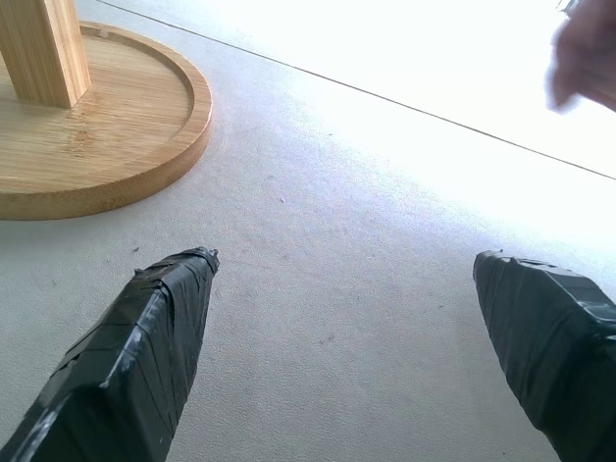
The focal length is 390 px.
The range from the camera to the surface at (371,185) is 22 cm.
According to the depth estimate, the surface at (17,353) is 12 cm from the camera.
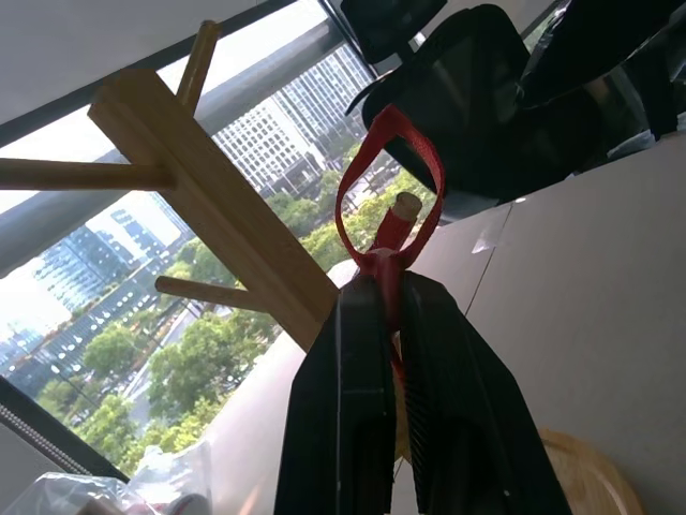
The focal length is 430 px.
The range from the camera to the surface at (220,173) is 15 cm.
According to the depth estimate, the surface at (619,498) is 22 cm from the camera.
